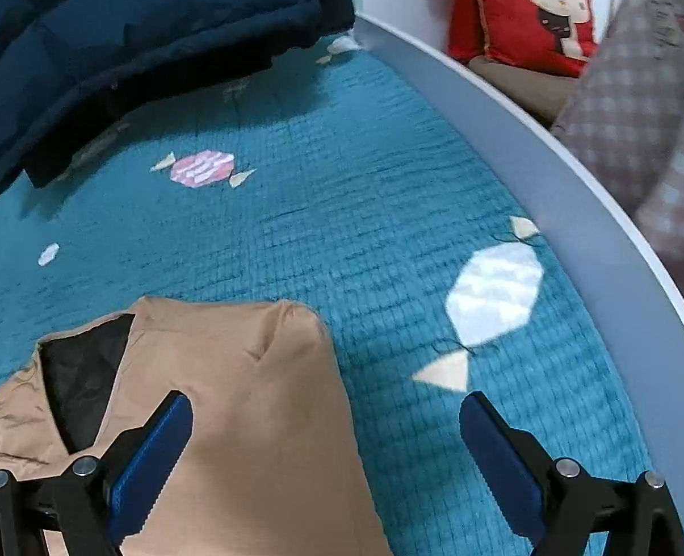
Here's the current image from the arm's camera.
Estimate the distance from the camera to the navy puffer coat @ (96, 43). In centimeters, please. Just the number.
25.9
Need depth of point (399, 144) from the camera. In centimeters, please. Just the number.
36.3
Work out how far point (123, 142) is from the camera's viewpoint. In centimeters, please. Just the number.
48.6
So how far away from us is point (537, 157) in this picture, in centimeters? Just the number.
23.8
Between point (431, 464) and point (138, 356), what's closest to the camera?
point (431, 464)
